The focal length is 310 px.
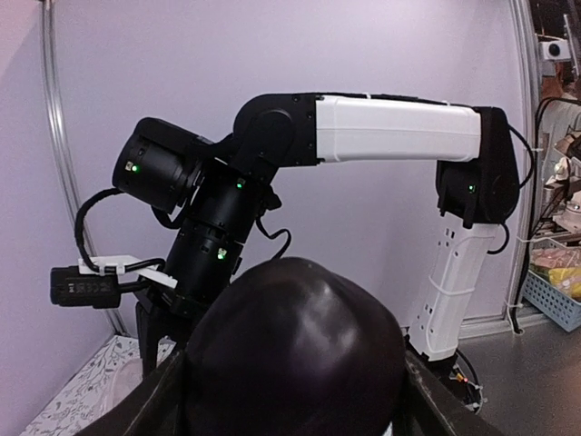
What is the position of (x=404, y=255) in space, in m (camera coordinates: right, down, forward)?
(0.230, 0.082, 0.578)

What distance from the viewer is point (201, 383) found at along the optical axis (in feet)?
0.253

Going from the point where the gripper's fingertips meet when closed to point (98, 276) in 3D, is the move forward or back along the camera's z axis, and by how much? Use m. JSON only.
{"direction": "forward", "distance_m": 0.091}

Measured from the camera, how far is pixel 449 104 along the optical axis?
277 millimetres

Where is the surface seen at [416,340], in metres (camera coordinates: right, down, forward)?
(0.174, 0.171, 0.373)

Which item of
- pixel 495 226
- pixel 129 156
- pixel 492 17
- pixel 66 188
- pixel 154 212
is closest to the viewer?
pixel 129 156

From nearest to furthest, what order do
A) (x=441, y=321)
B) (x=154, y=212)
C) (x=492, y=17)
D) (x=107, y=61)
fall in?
(x=154, y=212) < (x=441, y=321) < (x=492, y=17) < (x=107, y=61)

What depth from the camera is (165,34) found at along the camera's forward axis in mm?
518

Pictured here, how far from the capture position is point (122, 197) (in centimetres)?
65.0

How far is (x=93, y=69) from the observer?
564 millimetres

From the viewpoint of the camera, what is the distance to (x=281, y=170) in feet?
1.853

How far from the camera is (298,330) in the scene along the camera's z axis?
0.227ft

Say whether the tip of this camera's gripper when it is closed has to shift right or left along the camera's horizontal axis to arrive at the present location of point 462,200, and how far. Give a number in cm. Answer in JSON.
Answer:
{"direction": "right", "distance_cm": 19.1}

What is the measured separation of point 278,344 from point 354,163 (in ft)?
1.642

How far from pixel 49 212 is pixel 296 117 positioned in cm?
68.8

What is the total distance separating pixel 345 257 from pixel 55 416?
71.6 cm

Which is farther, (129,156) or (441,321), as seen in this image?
(441,321)

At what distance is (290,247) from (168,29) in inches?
19.99

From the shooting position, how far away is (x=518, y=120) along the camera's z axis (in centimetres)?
45.5

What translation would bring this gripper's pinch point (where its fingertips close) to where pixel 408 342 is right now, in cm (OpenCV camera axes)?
(17.0, 13.1, 29.7)

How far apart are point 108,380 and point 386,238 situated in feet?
2.236

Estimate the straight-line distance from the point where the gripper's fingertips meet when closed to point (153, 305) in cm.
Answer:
15.9

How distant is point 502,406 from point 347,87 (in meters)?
0.614

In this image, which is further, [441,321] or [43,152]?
[43,152]

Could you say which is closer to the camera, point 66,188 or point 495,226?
point 495,226

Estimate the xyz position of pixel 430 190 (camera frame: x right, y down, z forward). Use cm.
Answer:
(26.4, -4.4, 53.1)

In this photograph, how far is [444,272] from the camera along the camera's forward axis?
33.1 centimetres
